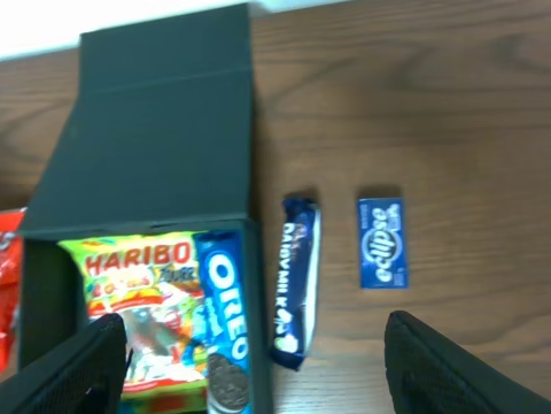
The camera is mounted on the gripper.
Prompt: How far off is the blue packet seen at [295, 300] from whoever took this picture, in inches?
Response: 13 inches

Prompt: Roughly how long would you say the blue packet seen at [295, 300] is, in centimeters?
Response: 14 centimeters

